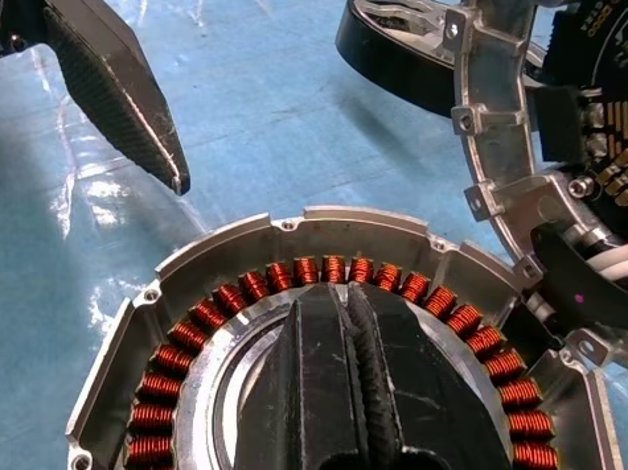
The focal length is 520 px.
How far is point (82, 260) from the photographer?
0.15 m

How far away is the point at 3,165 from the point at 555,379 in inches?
7.17

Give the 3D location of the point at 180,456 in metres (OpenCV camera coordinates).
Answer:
(-0.025, 0.042, 0.097)

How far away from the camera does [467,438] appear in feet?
0.20

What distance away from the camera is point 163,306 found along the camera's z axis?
11.4cm

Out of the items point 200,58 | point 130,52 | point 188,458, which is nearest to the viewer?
point 188,458

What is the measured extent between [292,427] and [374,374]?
0.58 inches

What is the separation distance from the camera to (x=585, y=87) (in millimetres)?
97

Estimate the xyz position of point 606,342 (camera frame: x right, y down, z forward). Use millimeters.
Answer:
(56, 21, 102)

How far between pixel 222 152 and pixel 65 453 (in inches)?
4.31

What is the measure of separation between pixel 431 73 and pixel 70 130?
0.13m

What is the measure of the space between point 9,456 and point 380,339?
0.316ft

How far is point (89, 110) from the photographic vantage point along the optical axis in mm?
130

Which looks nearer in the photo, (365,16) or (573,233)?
(573,233)

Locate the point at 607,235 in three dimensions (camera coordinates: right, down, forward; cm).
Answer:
(5.5, 0.0, 10.0)

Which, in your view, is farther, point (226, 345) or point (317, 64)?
point (317, 64)

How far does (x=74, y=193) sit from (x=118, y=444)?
0.10m

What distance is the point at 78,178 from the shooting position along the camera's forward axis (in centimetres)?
17.5

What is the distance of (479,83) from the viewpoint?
0.369 feet

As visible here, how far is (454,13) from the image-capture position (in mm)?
109

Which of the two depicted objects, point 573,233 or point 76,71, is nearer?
point 573,233

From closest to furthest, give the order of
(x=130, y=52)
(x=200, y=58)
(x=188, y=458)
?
1. (x=188, y=458)
2. (x=130, y=52)
3. (x=200, y=58)

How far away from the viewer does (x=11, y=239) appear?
0.16 meters
